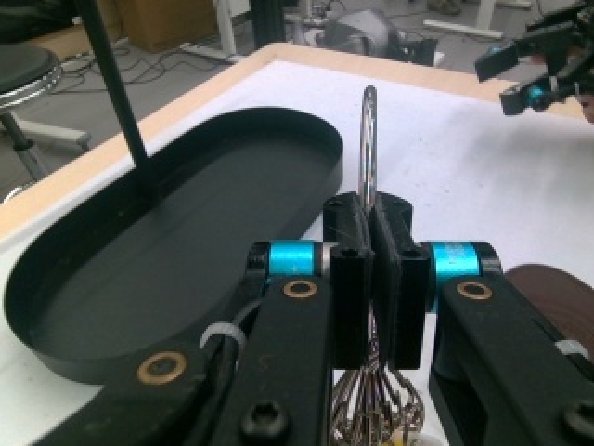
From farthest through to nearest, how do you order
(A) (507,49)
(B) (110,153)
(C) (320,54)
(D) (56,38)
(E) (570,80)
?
(D) (56,38) → (C) (320,54) → (B) (110,153) → (A) (507,49) → (E) (570,80)

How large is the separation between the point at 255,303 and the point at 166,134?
41.6 cm

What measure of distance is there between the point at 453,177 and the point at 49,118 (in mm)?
1983

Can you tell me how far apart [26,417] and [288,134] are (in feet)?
1.01

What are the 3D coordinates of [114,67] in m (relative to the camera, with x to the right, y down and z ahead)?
(-0.126, -0.107, 0.288)

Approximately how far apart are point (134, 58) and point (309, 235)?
241.0 cm

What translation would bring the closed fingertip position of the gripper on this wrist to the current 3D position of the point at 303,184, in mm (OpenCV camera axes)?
(-12, -42, 255)

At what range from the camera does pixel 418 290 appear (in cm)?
8.1

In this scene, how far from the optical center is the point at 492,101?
47.6 cm

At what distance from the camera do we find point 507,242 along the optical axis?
0.30 m

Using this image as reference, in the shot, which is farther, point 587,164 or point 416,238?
point 587,164

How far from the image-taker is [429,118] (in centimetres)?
44.5

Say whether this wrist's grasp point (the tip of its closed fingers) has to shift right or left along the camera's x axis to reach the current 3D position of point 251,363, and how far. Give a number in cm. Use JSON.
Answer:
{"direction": "left", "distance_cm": 2.5}

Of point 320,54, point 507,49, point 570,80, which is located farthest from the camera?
point 320,54

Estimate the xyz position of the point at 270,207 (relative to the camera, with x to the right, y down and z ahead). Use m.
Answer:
(-0.022, -0.014, 0.351)

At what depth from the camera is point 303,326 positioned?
6.4 cm

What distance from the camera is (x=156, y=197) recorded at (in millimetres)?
366

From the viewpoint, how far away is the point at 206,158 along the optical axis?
0.41m

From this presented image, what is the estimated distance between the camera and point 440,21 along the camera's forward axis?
2545 mm

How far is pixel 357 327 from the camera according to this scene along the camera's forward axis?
0.09 m

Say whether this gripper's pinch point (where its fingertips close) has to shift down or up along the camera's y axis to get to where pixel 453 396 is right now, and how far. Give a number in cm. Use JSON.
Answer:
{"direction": "down", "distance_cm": 2.5}

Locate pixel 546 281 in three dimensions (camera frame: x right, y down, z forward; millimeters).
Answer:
(154, 36, 236)

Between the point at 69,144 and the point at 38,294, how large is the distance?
1.55 meters

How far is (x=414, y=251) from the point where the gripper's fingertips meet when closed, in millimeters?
32

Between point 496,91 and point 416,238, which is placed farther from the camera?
point 496,91

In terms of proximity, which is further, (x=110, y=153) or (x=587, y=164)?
(x=110, y=153)

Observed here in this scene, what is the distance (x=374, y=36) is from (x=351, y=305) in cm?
197.3
